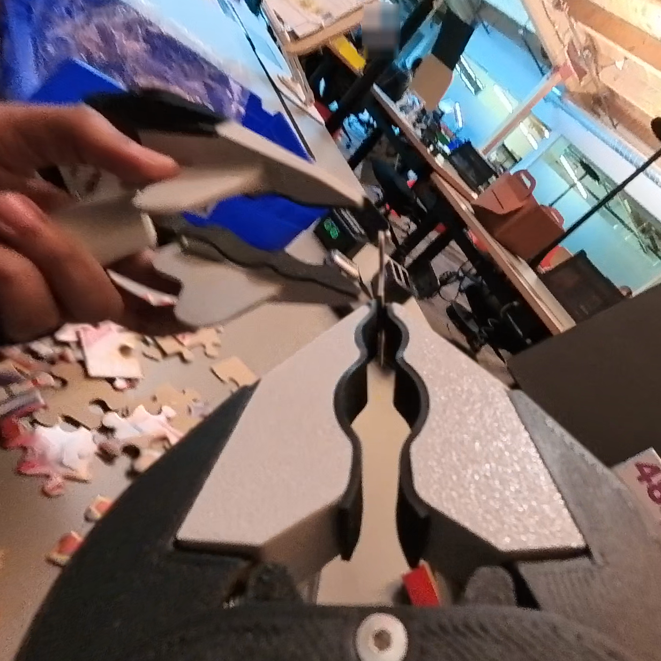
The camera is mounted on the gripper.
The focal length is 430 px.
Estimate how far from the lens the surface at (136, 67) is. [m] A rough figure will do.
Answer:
~0.50 m
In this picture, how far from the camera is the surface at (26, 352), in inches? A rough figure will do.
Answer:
~11 in
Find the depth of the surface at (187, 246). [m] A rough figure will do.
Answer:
~0.22 m
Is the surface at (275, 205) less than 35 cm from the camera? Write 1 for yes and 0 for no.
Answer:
0
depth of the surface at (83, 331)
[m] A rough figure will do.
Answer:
~0.31 m
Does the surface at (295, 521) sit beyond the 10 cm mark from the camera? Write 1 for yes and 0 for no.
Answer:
0
